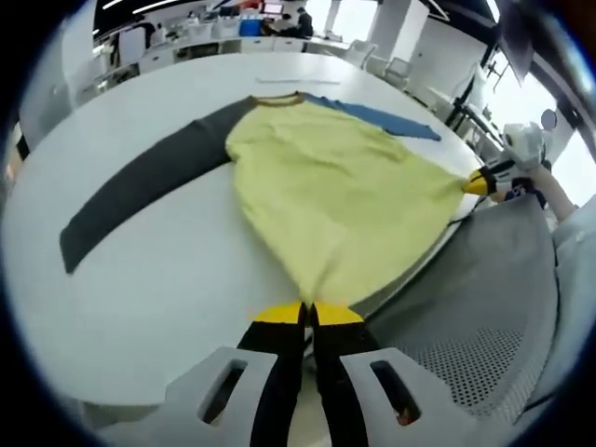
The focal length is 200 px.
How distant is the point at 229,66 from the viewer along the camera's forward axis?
0.542 meters

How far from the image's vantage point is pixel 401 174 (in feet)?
0.982

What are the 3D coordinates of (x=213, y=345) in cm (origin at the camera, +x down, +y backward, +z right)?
(10.8, -12.9, -7.8)

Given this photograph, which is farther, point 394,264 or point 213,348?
point 394,264

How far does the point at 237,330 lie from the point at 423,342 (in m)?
0.193

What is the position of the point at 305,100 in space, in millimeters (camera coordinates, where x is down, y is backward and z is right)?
(-280, -405, 0)

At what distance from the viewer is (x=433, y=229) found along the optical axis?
233 millimetres

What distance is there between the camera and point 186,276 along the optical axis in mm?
157

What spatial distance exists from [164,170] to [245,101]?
0.241m

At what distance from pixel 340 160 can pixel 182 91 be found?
47.6 centimetres

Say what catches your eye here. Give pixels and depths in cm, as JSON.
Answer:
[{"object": "white table", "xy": [149, 270], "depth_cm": 14.8}]

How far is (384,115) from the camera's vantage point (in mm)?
461

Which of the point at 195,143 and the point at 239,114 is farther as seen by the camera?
the point at 239,114

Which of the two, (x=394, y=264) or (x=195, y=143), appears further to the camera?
(x=195, y=143)

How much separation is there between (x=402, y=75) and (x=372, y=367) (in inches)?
157.27

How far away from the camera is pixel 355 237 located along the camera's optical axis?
0.663 feet

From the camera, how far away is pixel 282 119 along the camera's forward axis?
0.336m

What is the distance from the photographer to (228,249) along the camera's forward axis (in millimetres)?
183
